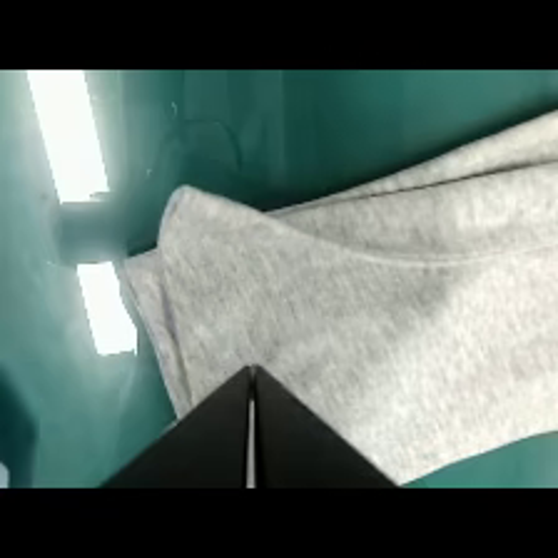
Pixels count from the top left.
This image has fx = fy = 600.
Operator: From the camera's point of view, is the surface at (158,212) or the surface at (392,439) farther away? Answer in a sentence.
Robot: The surface at (392,439) lies farther out.
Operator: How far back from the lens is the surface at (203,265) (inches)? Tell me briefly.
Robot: 8.9 in or so.
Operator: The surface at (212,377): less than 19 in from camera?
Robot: yep
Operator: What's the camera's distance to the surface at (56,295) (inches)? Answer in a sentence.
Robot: I'd say 9.0 in.
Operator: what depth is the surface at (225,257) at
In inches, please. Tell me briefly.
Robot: 8.9 in or so.
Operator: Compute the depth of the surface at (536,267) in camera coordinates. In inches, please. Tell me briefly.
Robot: Approximately 9.7 in.
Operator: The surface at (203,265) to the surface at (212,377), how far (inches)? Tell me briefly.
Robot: ~1.8 in
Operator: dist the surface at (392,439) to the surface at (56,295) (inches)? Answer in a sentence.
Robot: I'd say 6.0 in.
